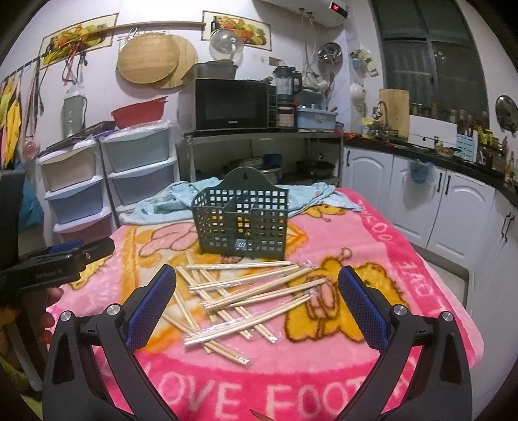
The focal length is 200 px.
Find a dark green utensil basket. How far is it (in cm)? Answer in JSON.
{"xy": [240, 223], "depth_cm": 37.2}
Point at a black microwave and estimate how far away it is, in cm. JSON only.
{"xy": [231, 104], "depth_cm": 84.7}
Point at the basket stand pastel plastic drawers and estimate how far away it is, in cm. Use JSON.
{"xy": [139, 168], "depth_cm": 73.7}
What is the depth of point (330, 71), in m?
1.418
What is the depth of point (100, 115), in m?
0.758
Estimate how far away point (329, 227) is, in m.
0.484
